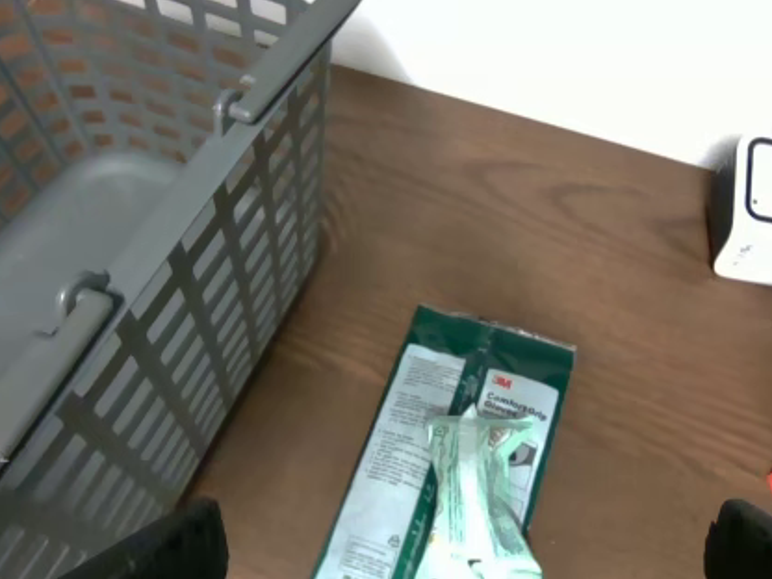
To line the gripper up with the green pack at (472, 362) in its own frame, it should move 0.3 in right and 7.1 in down.
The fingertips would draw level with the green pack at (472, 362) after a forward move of 14.2 in.
